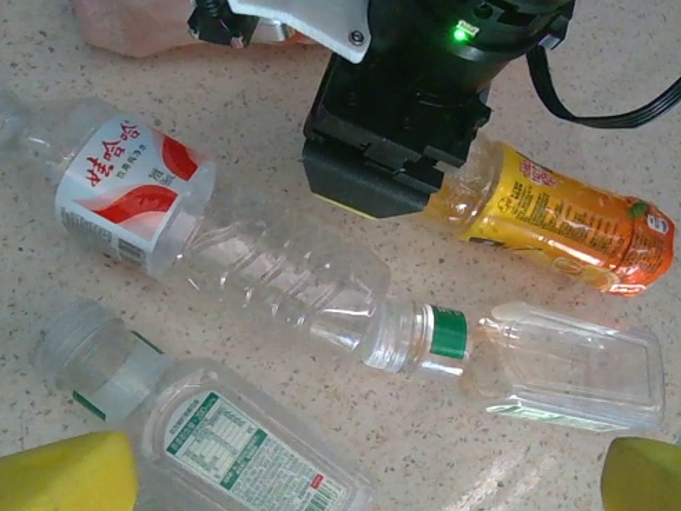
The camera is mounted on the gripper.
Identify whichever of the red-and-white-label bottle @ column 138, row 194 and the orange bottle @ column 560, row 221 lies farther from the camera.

the orange bottle

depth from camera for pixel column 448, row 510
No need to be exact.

29 centimetres

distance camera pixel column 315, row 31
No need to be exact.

19 centimetres

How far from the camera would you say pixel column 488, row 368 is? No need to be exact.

27 centimetres

